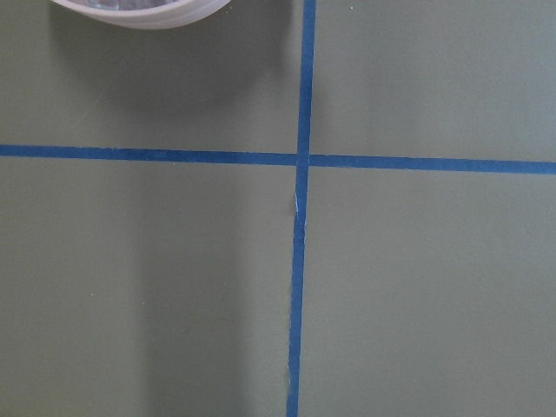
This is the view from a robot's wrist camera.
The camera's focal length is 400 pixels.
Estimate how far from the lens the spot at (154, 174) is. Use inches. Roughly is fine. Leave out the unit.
14

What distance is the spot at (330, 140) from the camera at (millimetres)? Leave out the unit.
337

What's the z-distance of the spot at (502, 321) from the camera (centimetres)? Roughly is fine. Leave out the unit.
34

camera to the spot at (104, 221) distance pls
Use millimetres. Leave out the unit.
347

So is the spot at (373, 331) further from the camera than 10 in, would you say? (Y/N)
Y

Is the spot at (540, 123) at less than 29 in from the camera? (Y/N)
Y

